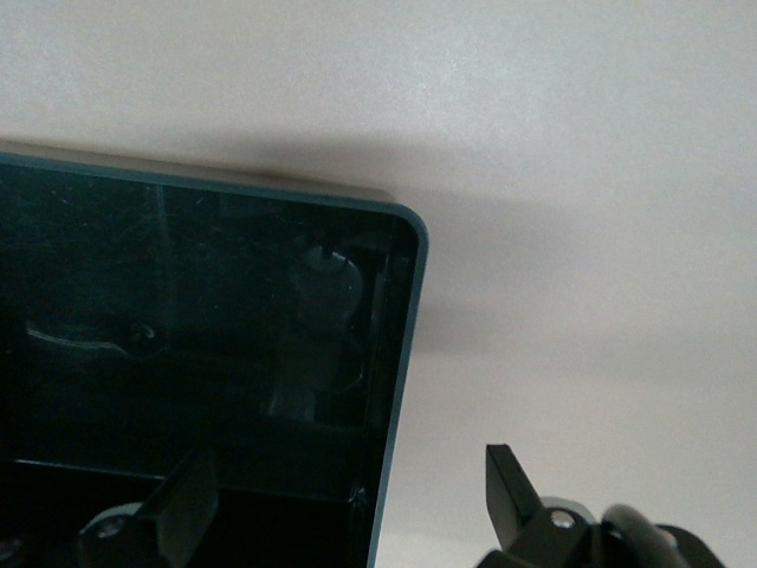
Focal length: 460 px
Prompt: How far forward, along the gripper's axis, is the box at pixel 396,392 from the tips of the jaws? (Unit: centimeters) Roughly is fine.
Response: About 4 centimeters.

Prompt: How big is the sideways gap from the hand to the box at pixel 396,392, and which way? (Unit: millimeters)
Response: Close to 18 millimeters right.

